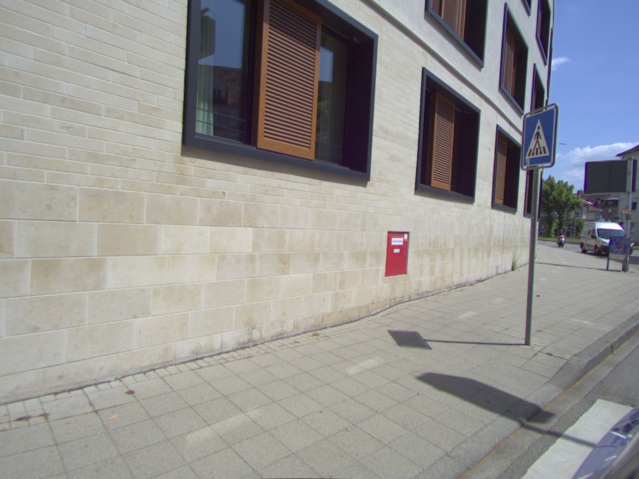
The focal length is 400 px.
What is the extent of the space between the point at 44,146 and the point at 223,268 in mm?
1882

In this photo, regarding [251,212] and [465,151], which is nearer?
[251,212]

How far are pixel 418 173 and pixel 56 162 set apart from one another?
21.7 ft

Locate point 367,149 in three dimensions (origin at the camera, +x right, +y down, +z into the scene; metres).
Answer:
(0.70, -1.26, 5.80)

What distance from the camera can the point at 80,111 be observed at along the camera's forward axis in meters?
3.00

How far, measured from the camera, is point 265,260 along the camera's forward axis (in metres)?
4.51

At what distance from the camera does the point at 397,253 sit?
6701mm

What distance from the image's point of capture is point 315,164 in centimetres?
497

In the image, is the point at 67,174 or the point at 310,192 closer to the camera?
the point at 67,174

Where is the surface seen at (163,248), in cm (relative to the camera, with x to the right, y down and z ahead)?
(-143, 8, 360)

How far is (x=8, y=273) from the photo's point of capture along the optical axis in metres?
2.71

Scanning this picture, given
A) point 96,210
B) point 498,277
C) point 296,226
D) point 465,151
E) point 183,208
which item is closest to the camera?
point 96,210

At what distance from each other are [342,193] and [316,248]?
2.81 feet

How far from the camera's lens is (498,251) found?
36.3 feet

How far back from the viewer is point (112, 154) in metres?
3.20

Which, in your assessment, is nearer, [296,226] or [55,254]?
[55,254]

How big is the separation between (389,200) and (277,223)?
7.85 feet

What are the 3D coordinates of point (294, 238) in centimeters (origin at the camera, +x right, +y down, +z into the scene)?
(-31, -1, 485)

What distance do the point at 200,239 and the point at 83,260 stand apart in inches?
42.3

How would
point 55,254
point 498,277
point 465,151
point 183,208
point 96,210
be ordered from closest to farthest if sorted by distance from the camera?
1. point 55,254
2. point 96,210
3. point 183,208
4. point 465,151
5. point 498,277

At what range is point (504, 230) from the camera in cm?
1154

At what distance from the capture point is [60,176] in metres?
2.92

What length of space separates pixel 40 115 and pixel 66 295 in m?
1.30
